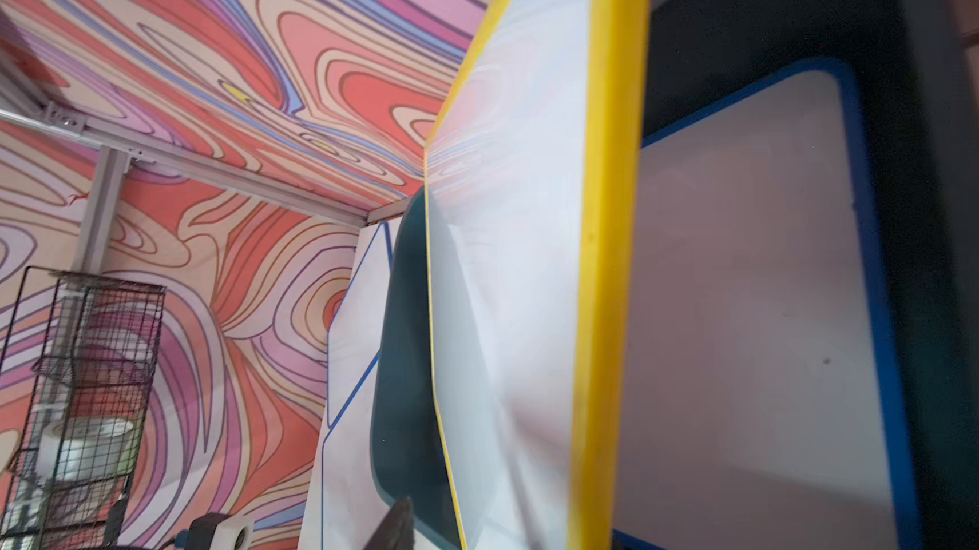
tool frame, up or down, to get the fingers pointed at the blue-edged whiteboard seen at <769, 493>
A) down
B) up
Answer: A
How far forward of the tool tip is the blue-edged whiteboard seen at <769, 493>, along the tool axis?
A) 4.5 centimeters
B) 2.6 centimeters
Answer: A
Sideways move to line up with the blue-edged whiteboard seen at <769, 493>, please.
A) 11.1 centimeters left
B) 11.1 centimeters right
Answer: B
